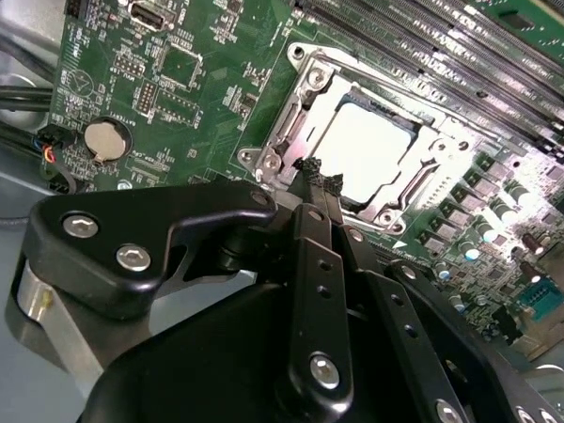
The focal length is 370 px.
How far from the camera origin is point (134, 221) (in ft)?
0.266

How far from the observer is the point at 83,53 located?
16.8 cm

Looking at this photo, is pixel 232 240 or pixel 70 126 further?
pixel 70 126

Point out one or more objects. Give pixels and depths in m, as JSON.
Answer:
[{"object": "coin battery", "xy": [103, 136], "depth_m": 0.182}, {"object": "silver cpu cover", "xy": [292, 112], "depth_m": 0.173}]

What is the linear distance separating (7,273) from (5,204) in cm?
4.4

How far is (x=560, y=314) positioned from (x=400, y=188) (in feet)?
0.434

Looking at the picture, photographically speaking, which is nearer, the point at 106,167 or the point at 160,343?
the point at 160,343

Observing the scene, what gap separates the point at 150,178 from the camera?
0.655 ft

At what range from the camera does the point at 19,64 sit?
187mm

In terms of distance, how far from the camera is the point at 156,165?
0.644 feet

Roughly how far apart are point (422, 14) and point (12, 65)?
0.197 m

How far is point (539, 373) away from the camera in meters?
0.211

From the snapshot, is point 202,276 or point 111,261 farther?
point 202,276

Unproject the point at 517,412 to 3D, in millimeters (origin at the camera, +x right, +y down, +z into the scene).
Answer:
(49, 42, 76)

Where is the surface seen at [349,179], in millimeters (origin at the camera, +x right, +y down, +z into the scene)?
(34, -16, 188)

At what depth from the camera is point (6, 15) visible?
174 mm

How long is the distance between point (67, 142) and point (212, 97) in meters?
0.076

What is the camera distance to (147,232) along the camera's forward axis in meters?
0.080
